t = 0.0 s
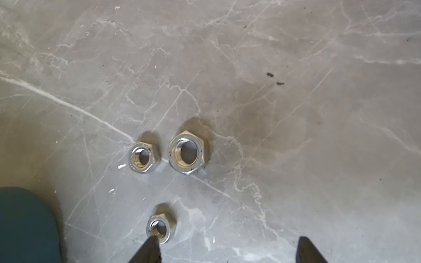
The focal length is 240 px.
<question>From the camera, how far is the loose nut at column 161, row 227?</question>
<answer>16.9 centimeters</answer>
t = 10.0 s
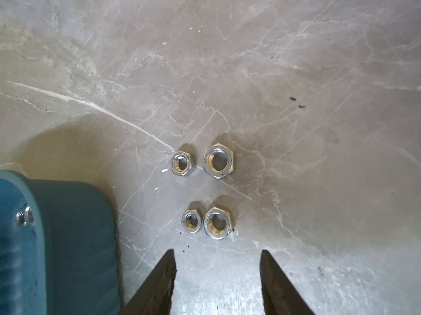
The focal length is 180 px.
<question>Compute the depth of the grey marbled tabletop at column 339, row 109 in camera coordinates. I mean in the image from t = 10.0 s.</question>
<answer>12.8 centimeters</answer>
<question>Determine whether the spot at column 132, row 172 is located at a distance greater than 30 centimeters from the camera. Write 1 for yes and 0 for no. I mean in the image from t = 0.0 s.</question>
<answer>0</answer>
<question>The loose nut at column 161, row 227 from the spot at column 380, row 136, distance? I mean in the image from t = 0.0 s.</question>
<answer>14.9 centimeters</answer>
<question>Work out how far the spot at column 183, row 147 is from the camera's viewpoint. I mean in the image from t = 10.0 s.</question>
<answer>16.1 centimeters</answer>
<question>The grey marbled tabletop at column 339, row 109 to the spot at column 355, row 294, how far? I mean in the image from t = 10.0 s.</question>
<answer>11.9 centimeters</answer>
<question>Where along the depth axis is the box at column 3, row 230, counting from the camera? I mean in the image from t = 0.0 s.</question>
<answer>15.2 centimeters</answer>
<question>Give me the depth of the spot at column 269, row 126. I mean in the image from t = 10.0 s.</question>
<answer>14.1 centimeters</answer>
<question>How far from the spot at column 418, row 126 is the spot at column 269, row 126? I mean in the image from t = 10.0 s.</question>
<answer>9.3 centimeters</answer>
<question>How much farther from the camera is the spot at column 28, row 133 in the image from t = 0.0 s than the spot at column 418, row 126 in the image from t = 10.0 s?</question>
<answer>8.9 centimeters</answer>
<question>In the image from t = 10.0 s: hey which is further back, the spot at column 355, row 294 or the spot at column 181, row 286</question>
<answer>the spot at column 181, row 286</answer>
